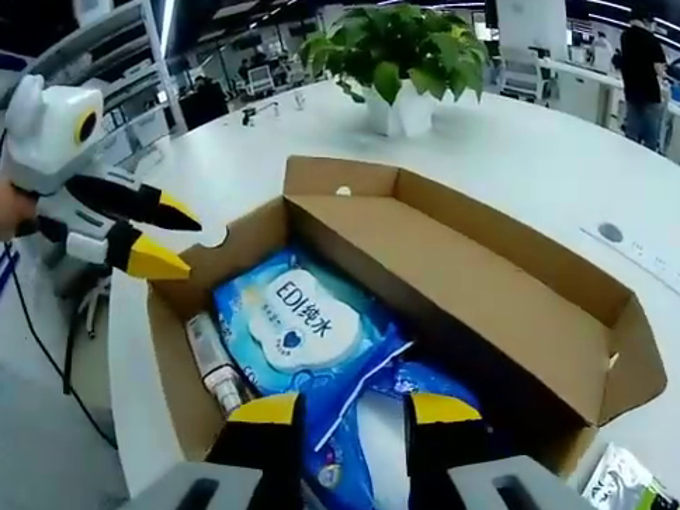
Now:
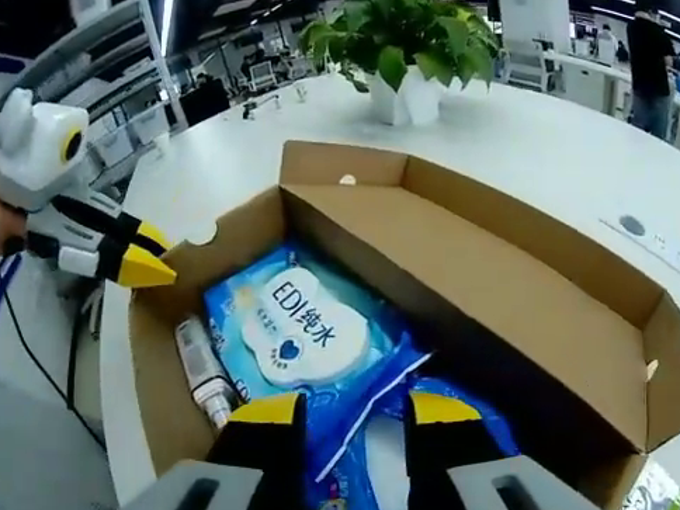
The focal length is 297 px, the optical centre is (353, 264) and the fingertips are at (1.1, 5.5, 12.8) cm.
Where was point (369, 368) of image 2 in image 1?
[361, 355]
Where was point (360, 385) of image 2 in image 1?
[353, 369]
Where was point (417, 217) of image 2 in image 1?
[406, 225]
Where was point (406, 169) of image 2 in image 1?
[397, 181]
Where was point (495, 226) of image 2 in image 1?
[476, 234]
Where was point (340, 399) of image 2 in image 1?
[336, 380]
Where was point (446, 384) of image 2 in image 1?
[426, 368]
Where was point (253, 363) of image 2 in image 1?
[259, 351]
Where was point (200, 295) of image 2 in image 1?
[209, 294]
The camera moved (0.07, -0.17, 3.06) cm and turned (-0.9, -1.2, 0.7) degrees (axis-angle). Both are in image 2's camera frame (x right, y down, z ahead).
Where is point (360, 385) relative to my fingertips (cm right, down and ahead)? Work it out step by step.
In image 1: (353, 369)
Lens distortion: too large to triangulate
Depth by eye ~ 14.7 cm
Right of the camera ~ 0.4 cm
Down from the camera ~ 6.4 cm
Offset = (right, down, depth) - fingertips = (0.4, 6.4, 14.7) - (1.1, 5.5, 12.8) = (-0.7, 0.9, 1.9) cm
If I closed now, would that point be between the fingertips? no
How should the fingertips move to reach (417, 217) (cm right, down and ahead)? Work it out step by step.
In image 1: (406, 225)
Lens distortion: small
Corrected for the turn = (406, 225) rotated by (0.9, 1.2, -0.7) degrees = (412, 219)
Shift in x = 412 - 417 = -5 px, too small to triangulate
Depth by eye ~ 23.6 cm
Right of the camera ~ 5.3 cm
Down from the camera ~ -3.9 cm
Offset = (right, down, depth) - fingertips = (5.3, -3.9, 23.6) - (1.1, 5.5, 12.8) = (4.2, -9.4, 10.8) cm
If I closed now, would that point be between the fingertips? no
